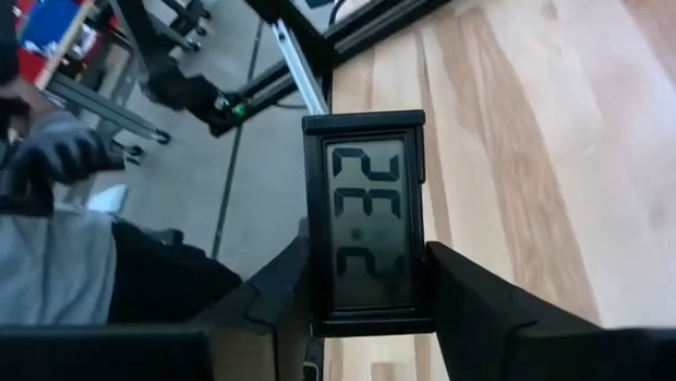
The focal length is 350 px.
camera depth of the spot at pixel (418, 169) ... 10 cm
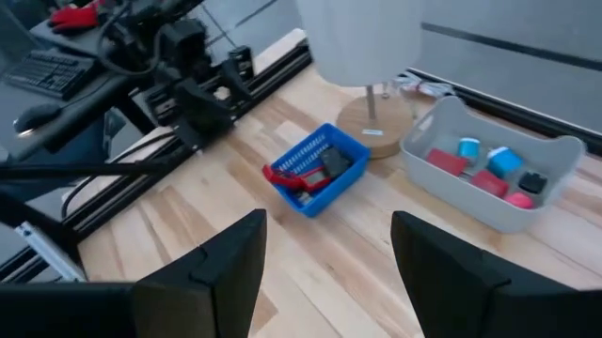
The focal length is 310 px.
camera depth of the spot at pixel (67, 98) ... 89 cm
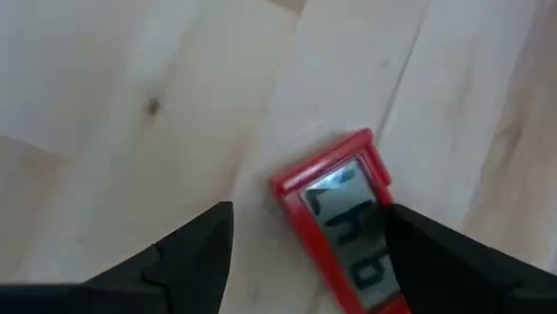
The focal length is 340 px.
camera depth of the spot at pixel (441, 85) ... 13 cm
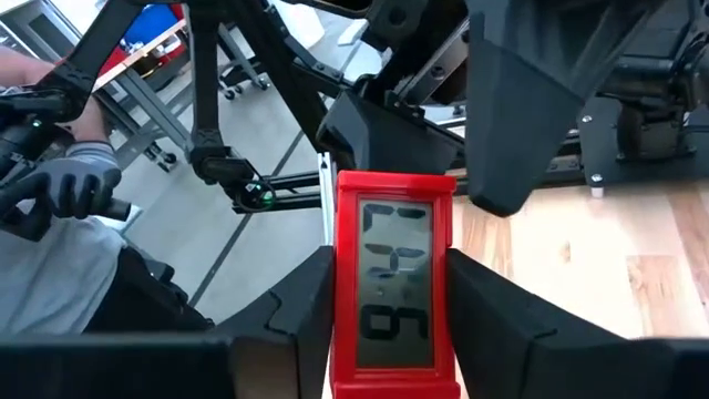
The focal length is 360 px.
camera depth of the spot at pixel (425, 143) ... 16 cm
